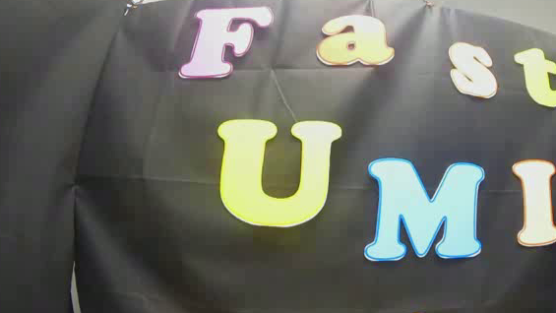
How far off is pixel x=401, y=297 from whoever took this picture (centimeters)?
68.4 centimeters
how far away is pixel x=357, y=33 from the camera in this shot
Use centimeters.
90.4 centimeters
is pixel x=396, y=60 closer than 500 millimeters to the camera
no
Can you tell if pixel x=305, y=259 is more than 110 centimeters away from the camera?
no
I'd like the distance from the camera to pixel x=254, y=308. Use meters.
0.712 meters
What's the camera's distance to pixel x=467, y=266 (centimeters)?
68.6 centimeters
